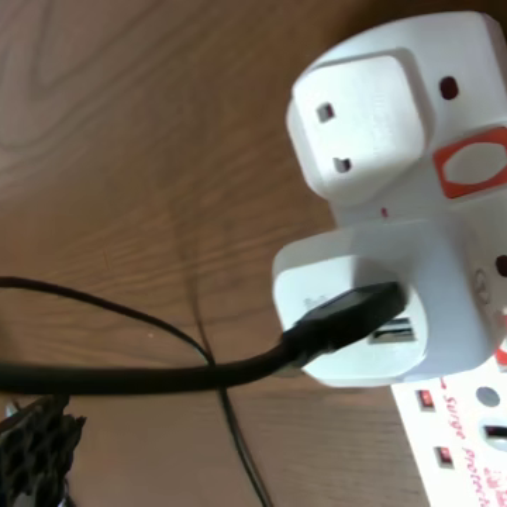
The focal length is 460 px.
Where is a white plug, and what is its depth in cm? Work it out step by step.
Position in the image: (361, 104)
Opposite edges: (334, 63), (377, 191)
Apparent size = √((377 - 334)² + (191 - 63)²) = 135 px
Actual size ≈ 4.3 cm
Distance = focal length × actual size / apparent size = 460 × 4.3 / 135 = 14.7 cm
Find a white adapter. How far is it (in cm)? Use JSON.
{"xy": [451, 303], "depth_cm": 11.3}
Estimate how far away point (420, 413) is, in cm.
16.4
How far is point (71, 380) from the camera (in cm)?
7.2
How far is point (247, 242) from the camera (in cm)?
23.6
